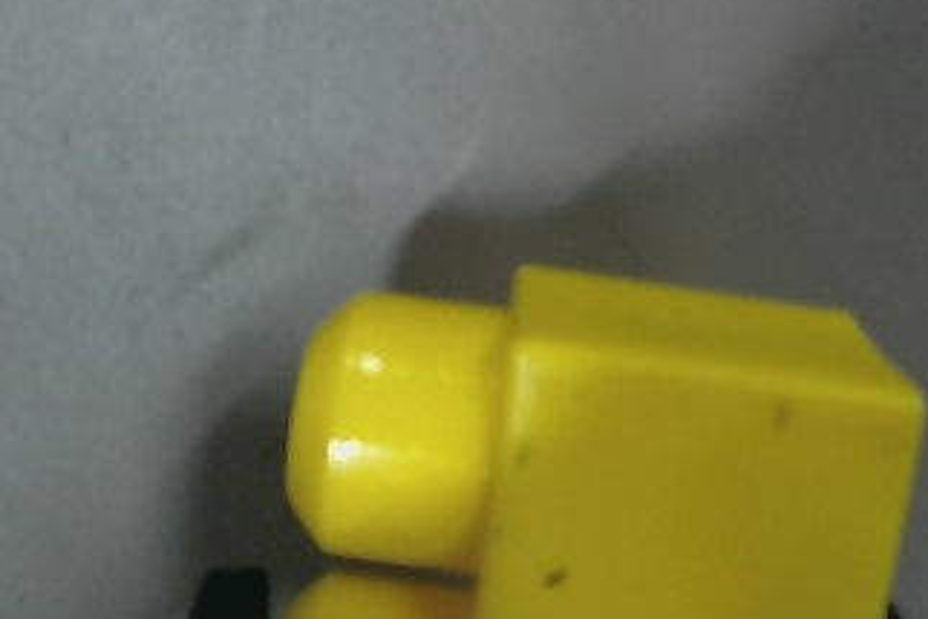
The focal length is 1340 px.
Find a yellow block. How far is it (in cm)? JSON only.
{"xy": [664, 473], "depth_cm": 12.1}
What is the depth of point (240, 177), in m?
0.171
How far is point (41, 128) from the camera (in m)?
0.170
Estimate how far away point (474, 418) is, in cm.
12.6
